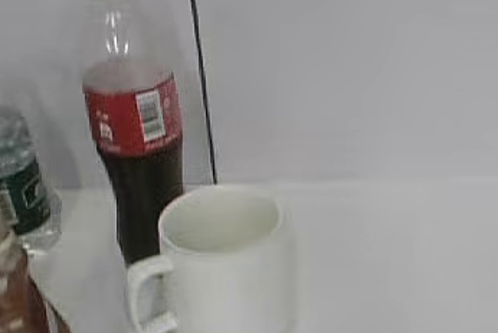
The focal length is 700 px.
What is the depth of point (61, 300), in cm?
49.7
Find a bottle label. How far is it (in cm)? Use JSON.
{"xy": [140, 123], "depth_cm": 45.5}
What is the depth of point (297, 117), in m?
0.592
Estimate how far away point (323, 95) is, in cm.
57.9
